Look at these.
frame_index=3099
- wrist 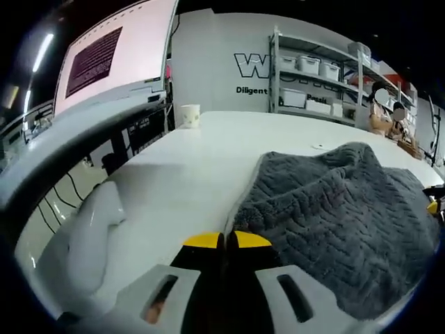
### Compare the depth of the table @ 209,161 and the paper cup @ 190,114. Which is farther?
the paper cup

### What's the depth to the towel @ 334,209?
5.7 in

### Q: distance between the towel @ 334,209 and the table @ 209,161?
8.9 in

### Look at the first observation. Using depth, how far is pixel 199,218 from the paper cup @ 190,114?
16.6 in

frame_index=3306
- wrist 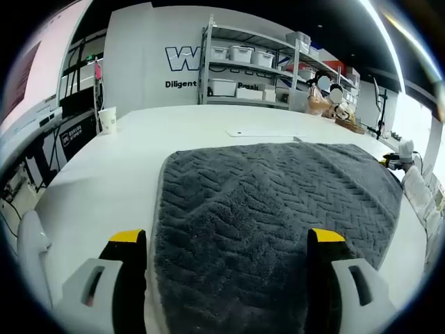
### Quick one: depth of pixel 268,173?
8.7 in

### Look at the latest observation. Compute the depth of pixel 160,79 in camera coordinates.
77.5 in

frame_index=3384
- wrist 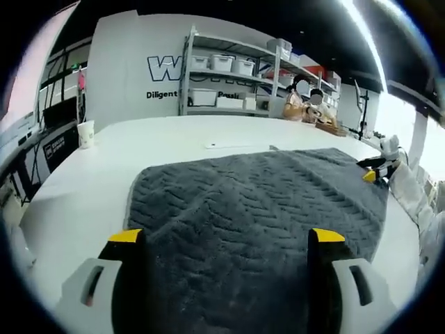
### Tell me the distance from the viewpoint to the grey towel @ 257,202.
7.5 in

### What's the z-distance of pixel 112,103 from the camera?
67.1 in

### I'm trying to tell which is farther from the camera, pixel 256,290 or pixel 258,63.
pixel 258,63

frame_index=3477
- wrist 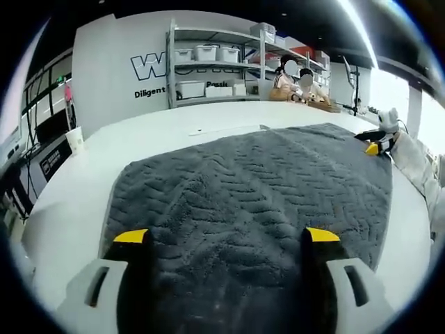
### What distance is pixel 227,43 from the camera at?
84.2 in

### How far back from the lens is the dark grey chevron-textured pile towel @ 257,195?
6.2 in

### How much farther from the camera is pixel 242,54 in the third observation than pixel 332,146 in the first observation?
76.2 in

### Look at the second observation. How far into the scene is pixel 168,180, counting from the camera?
7.4 in

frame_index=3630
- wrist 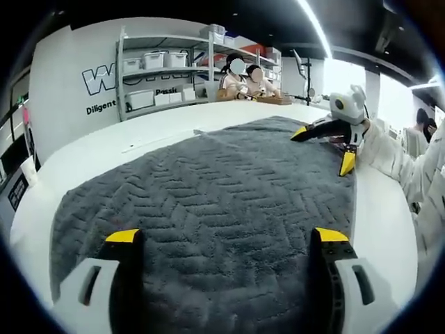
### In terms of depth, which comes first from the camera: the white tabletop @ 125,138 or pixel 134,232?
pixel 134,232

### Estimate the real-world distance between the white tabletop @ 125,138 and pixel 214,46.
113.1 in

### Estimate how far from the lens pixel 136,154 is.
10.5 in

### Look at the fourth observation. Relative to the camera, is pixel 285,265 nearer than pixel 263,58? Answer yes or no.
yes

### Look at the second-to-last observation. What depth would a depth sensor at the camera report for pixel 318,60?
121.6 in

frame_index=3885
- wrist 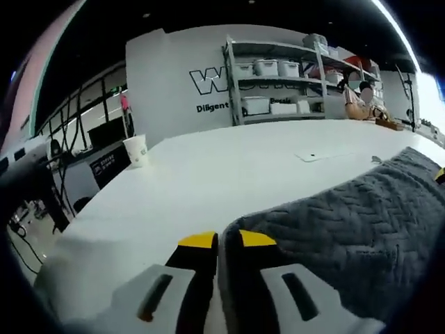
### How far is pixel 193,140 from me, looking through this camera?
23.5 in

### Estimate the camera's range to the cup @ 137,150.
13.6 in

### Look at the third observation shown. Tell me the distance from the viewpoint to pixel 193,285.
3.4 in

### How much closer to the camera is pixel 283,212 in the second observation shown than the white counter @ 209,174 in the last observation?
4.1 in

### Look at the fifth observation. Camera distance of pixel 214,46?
85.1 in

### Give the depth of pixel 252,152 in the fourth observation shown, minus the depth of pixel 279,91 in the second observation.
-89.3 in

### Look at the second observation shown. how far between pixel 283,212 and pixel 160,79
103.1 in

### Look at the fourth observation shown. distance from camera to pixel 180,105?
83.3 in

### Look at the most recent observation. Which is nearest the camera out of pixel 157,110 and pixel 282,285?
pixel 282,285

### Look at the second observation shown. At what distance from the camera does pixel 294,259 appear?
4.0 in

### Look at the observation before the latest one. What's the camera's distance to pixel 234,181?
7.1 in

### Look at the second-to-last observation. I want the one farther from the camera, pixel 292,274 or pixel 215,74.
pixel 215,74

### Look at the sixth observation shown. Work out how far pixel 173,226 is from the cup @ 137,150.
11.4 in

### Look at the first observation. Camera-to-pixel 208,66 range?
82.6 in

